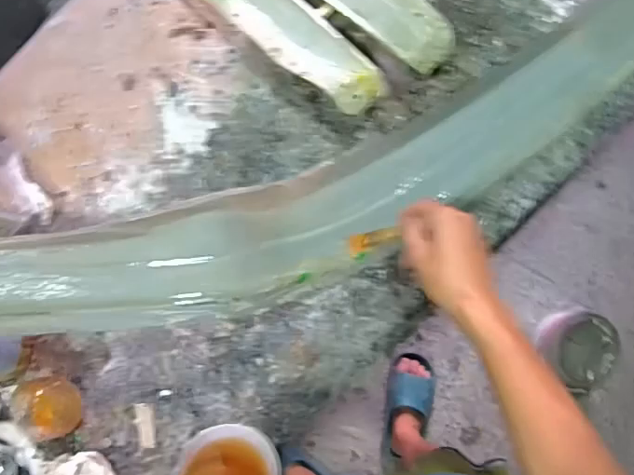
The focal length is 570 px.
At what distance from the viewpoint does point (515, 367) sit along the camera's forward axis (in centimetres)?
41.8

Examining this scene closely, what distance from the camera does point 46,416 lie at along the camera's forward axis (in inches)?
25.48

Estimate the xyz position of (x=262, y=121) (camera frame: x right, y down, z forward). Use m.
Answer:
(-0.069, -0.147, 0.711)

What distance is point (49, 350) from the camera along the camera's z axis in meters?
0.714

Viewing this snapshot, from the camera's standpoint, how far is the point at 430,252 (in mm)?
492

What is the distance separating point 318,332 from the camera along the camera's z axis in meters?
0.649

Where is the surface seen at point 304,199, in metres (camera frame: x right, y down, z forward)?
(-0.012, -0.038, 0.575)

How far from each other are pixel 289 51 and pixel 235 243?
9.00 inches

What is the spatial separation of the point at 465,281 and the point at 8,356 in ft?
1.818

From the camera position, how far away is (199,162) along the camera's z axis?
28.07 inches

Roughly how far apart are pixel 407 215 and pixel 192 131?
1.094 ft

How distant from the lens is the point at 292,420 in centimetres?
64.4

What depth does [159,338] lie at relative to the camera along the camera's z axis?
26.84 inches

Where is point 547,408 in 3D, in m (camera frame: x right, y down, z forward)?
(0.175, 0.128, 0.394)

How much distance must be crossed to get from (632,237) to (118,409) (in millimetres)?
1321

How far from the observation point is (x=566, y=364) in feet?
3.730
